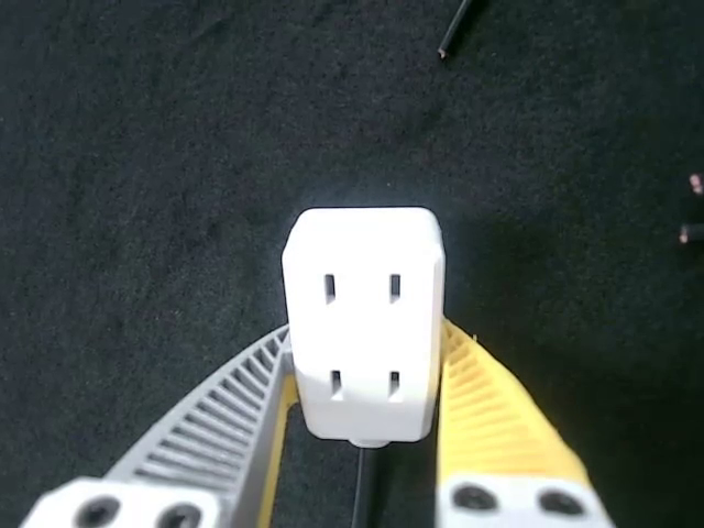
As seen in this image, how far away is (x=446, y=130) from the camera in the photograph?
0.411 feet

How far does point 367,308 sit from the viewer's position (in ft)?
0.314

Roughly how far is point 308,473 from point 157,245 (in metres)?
0.077

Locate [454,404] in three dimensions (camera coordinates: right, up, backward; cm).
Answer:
(2.1, -2.7, -9.4)

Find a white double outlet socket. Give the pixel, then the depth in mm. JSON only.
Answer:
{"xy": [363, 319], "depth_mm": 97}

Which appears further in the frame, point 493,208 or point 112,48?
point 112,48

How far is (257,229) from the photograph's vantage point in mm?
138

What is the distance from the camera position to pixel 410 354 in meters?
0.099

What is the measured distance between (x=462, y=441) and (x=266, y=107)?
9.8cm

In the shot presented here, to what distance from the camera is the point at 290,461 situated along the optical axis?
136 mm

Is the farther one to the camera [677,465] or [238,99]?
[238,99]

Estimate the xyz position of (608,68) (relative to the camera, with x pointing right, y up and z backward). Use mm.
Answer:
(62, 44, -116)

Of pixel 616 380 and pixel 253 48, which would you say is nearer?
pixel 616 380

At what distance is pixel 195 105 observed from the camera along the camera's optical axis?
14.3cm

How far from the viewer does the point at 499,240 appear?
0.402 ft

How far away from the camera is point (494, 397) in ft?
0.308

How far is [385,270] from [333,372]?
2.8cm
